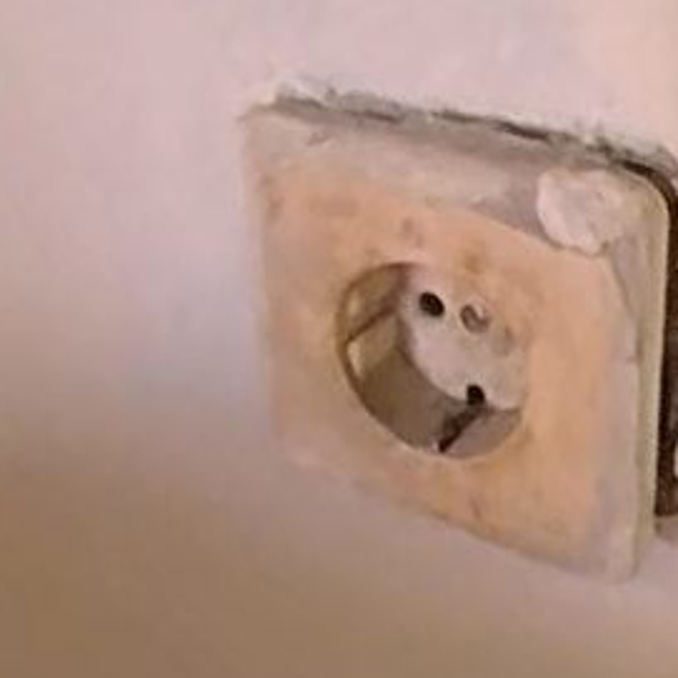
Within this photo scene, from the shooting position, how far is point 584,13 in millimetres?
280

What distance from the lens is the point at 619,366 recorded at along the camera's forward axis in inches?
11.53

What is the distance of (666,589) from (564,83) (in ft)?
0.37

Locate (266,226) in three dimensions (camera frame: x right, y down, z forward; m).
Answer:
(-0.013, -0.021, 0.320)

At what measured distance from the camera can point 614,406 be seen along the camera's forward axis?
29.8 cm

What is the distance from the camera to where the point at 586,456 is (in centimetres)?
30.5

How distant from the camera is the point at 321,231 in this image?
0.31m

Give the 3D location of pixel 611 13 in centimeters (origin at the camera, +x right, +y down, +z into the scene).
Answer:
(4.4, -5.2, 27.8)

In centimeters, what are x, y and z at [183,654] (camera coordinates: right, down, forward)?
(-4.2, 8.6, 47.8)

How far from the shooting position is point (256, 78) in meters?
0.32

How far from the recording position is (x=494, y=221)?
291 mm

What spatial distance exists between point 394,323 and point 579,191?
0.06m

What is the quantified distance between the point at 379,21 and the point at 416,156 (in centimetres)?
2.5

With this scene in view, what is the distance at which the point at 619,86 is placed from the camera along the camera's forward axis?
28.5 centimetres

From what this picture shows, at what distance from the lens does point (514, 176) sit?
287mm
